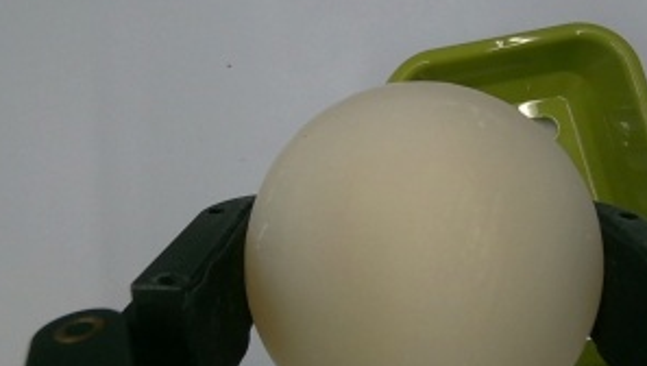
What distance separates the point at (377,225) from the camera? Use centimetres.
7.3cm.
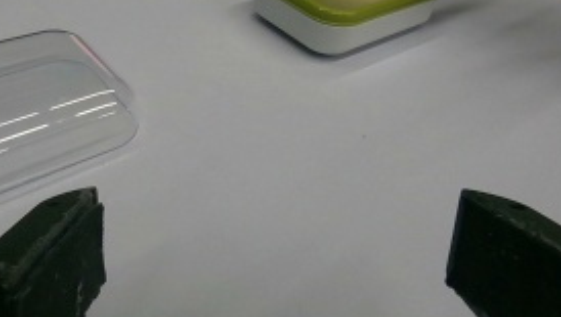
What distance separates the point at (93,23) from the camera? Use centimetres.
32.2cm.
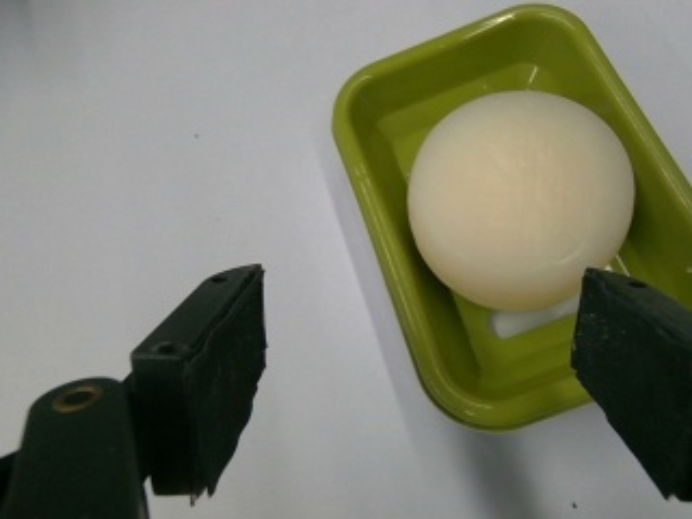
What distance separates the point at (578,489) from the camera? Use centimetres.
14.4cm.
